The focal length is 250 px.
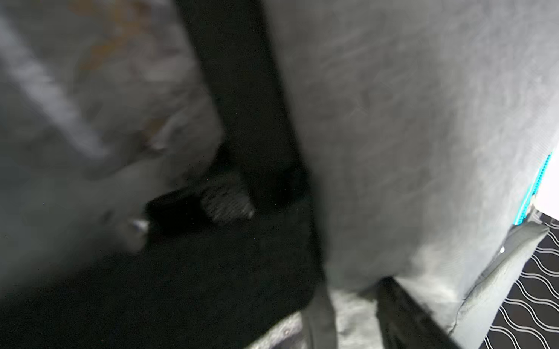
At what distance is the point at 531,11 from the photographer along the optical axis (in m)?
0.073

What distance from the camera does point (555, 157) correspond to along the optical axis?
1.172ft

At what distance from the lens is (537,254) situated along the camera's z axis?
68.9cm

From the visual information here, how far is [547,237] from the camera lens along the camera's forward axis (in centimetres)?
69.2

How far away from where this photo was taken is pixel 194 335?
0.071 metres

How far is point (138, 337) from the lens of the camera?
0.063 metres

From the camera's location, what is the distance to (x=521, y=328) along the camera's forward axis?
25.39 inches

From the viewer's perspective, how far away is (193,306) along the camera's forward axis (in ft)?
0.222
